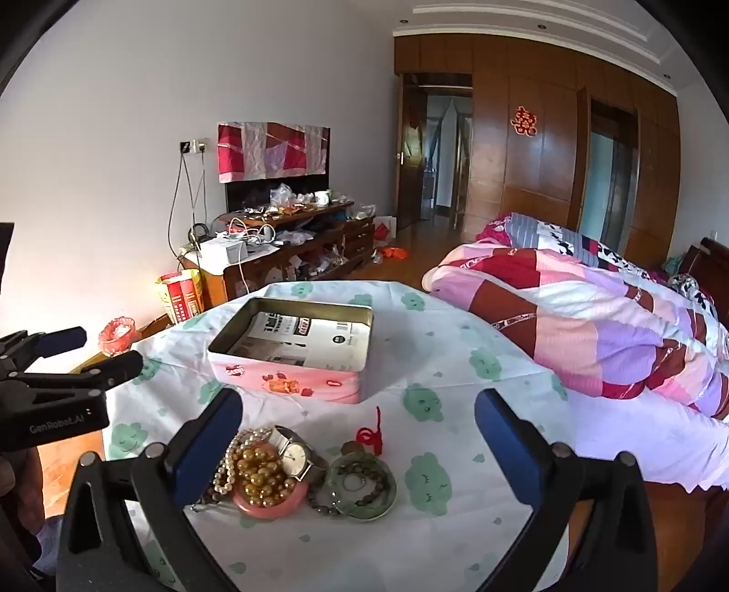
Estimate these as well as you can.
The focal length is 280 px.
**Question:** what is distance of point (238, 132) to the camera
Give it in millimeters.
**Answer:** approximately 1212 millimeters

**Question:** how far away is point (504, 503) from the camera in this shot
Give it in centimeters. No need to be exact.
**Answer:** approximately 18 centimeters

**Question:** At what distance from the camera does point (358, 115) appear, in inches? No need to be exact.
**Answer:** approximately 87 inches

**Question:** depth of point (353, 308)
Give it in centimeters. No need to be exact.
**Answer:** approximately 42 centimeters

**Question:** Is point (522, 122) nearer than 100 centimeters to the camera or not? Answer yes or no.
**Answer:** no

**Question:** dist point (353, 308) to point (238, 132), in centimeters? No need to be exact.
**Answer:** approximately 141 centimeters

